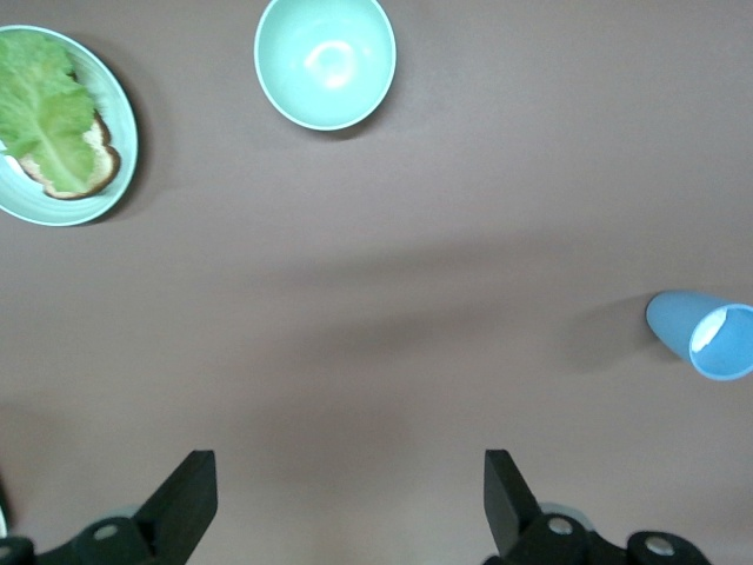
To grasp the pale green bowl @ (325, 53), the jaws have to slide left.
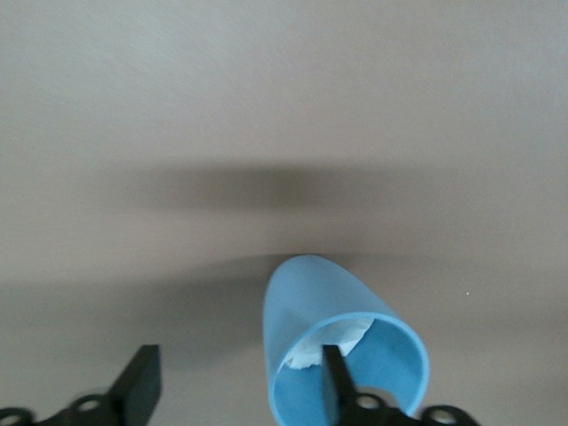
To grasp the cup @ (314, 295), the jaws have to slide right.
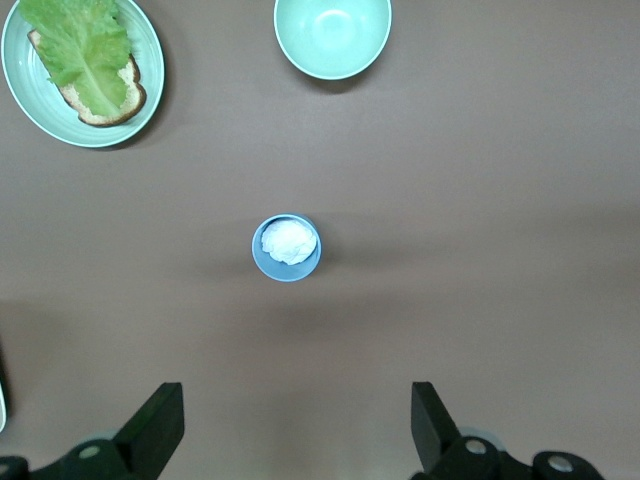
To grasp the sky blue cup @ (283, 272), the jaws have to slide left.
